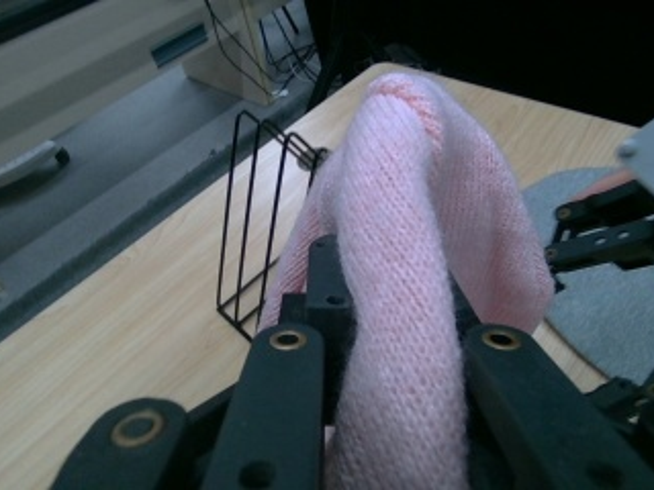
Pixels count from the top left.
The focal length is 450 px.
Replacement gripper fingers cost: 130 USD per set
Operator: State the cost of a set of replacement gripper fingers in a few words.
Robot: 130 USD per set
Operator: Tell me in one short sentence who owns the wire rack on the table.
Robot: The photo can't show who owns the wire rack.
Operator: How much distance lies between the knit at (411, 233) and the spot at (283, 374), point to point?
Robot: approximately 3.6 cm
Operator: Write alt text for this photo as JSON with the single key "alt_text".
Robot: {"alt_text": "A black robotic gripper holding a pink knitted item above a light wooden table, with a black wire rack behind it."}
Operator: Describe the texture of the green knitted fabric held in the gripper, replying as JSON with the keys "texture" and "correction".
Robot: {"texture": "soft, ribbed-looking knit", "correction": "The fabric is pink, not green."}
